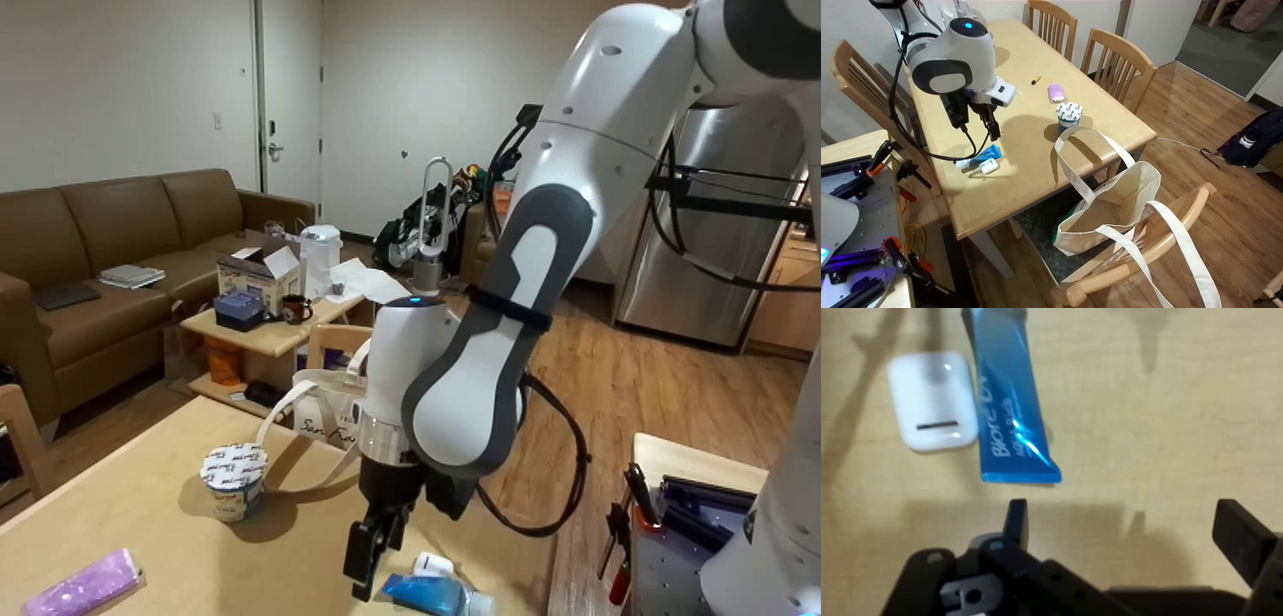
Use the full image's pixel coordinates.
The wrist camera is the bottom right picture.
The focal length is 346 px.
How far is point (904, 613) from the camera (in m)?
0.08
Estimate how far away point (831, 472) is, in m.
0.20
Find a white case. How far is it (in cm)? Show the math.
Location: (931, 403)
Edges: (924, 352), (940, 449)
Apparent size = √((940 - 924)² + (449 - 352)²) = 98 px
Physical size ≈ 5.3 cm
Distance = focal length × physical size / apparent size = 346 × 5.3 / 98 = 18.7 cm
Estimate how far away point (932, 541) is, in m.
0.23
